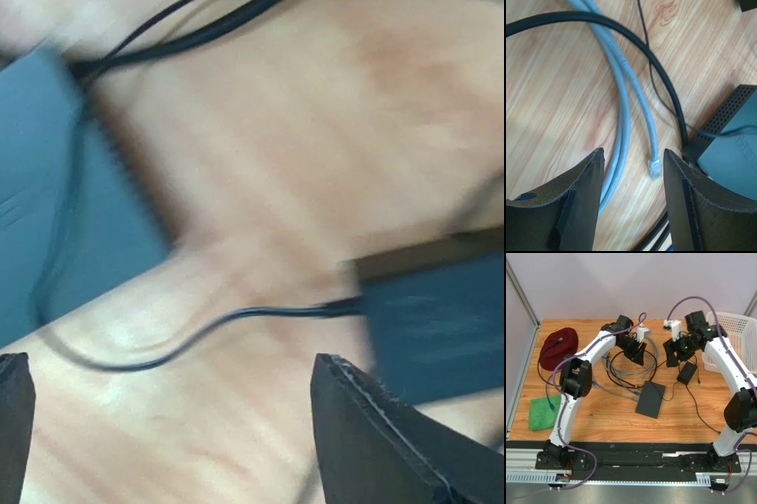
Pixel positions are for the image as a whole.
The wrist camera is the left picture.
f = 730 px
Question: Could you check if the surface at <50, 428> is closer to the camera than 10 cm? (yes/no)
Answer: No

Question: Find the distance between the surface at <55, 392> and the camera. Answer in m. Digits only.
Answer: 0.350

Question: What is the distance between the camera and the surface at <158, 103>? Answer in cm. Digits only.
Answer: 31.8

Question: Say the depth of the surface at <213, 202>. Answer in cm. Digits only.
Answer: 32.6

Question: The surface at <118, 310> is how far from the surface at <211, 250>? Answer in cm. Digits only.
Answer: 5.3

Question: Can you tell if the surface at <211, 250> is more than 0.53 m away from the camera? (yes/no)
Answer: No

